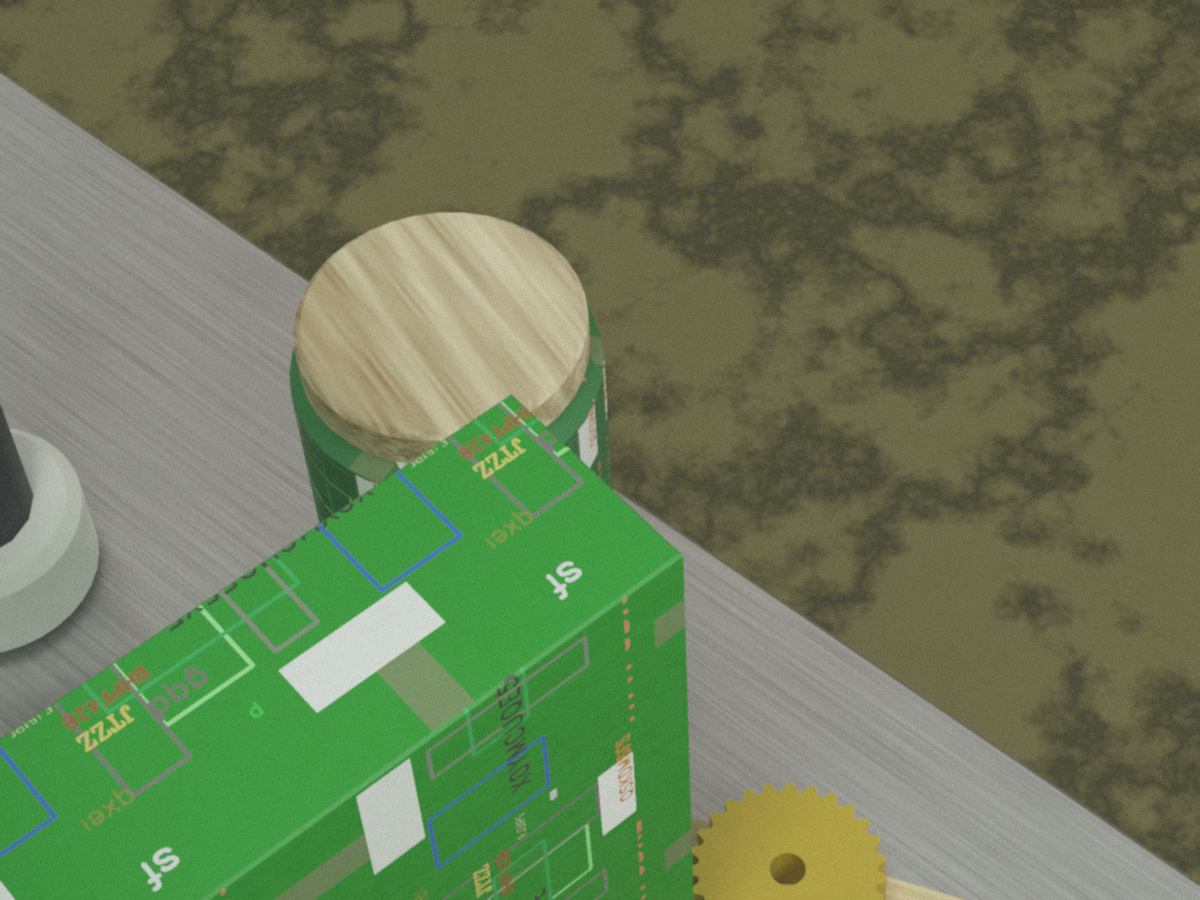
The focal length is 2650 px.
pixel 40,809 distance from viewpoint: 544 mm
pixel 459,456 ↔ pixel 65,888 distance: 130 mm
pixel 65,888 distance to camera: 533 mm
